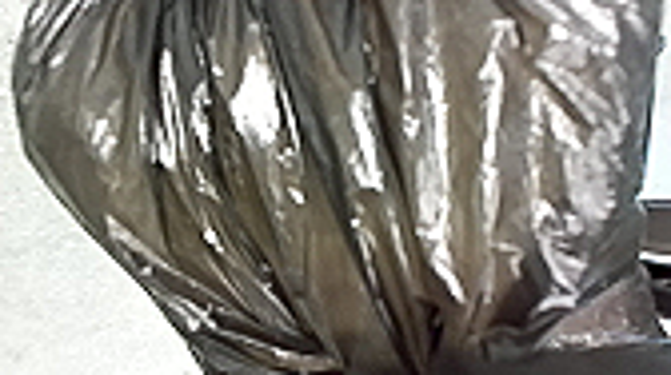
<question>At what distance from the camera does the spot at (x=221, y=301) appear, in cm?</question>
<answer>14.6 cm</answer>
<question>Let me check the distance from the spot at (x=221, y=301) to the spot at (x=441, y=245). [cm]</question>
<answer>8.9 cm</answer>
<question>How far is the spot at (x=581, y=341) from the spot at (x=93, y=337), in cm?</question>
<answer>77.8 cm</answer>
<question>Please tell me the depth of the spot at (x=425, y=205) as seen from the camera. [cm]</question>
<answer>12.1 cm</answer>
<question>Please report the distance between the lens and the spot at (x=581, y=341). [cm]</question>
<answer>12.8 cm</answer>
